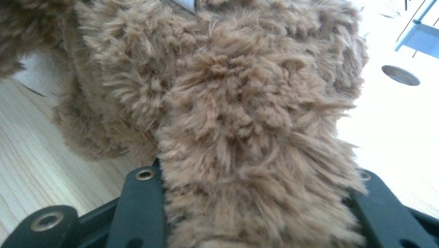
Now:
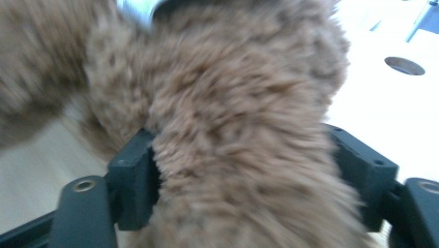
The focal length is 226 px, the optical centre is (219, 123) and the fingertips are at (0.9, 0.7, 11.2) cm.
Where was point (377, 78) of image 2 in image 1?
[375, 85]
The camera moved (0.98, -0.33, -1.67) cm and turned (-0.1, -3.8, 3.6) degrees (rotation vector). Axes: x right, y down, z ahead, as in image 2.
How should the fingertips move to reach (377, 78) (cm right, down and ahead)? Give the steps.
Match in image 1: (375, 85)
Lens distortion: small
Corrected for the turn = (375, 85) rotated by (0.1, 3.8, -3.6) degrees = (395, 72)
Shift in x = 395 − 377 = 18 px
Pixels from centre = 395 − 219 = 176 px
Depth = (focal length × move right − pixels from centre × move ahead) ÷ shift = (226 × 0.98 − 176 × (-1.67)) ÷ 18 = (221.48 − (-293.92)) ÷ 18 = 515.4 ÷ 18 = 28.6 cm
Right of the camera ≈ 20.3 cm
Down from the camera ≈ -5.9 cm
From the fingertips = (right, down, depth) − fingertips = (20.3, -5.9, 28.6) − (0.9, 0.7, 11.2) = (19.4, -6.6, 17.4) cm
If I closed now, would that point be between the fingertips? no
